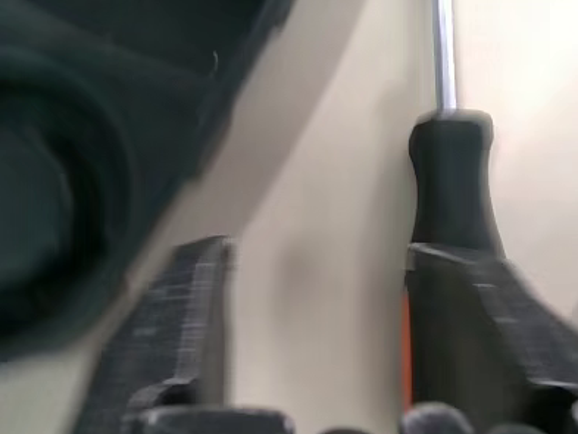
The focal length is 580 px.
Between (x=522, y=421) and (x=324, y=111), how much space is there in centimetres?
9.8

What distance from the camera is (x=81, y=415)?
0.066m

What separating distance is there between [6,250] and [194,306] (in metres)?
0.056

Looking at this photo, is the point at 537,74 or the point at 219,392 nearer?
the point at 219,392

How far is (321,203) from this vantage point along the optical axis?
5.60 inches

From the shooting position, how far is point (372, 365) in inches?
5.25

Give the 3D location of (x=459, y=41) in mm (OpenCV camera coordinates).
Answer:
(45, -46, 155)

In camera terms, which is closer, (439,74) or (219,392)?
(219,392)

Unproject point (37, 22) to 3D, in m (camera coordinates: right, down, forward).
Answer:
(-0.054, -0.042, 0.126)

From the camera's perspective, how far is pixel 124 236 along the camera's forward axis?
107 mm

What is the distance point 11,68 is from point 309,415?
0.322ft

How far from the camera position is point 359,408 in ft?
0.429

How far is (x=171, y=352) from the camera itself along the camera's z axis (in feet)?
0.224

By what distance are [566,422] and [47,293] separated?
3.56 inches

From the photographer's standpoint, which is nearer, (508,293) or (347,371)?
(508,293)

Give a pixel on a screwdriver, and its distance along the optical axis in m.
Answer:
(452, 178), 0.136 m

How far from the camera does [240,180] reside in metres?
0.142

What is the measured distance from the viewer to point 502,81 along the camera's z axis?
0.153m
